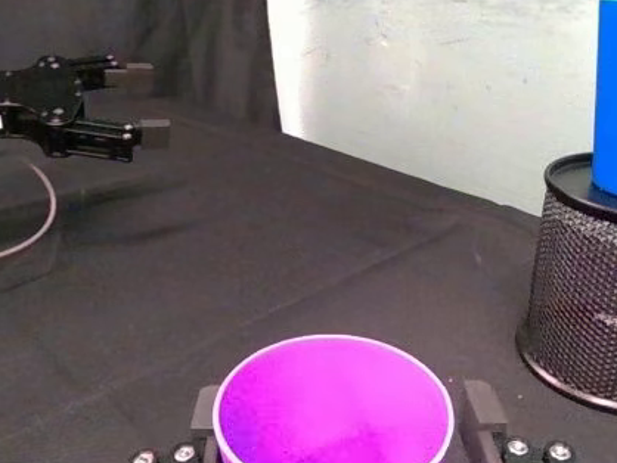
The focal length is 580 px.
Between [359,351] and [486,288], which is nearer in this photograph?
[359,351]

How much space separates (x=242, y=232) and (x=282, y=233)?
3.1cm

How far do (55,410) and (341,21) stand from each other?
0.832 meters

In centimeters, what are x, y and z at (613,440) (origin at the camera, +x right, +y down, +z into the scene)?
(13.1, 9.0, 25.3)

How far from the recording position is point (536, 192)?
786 millimetres

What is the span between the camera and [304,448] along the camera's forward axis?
0.171 metres

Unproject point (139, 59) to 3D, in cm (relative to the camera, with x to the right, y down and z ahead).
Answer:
(-26.3, -26.9, 89.3)

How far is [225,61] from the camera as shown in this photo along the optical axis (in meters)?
1.000

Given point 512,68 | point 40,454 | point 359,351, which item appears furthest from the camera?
point 512,68

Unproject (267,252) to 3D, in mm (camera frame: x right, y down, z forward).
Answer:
(-29, 15, 416)

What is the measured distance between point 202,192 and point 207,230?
0.280ft

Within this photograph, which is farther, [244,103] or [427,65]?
[244,103]

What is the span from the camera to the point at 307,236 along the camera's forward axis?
0.438m

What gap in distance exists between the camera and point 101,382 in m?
0.290

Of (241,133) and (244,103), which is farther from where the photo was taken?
(244,103)

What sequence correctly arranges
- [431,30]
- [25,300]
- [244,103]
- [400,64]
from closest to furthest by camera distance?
[25,300], [431,30], [400,64], [244,103]

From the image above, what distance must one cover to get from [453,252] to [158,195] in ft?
0.866

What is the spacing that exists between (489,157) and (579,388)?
593mm

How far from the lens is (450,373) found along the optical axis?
293 millimetres

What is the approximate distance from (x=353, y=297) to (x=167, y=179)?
27.2cm

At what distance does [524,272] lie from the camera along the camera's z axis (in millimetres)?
382

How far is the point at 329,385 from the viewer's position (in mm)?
168

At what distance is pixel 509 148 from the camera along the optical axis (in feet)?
2.604
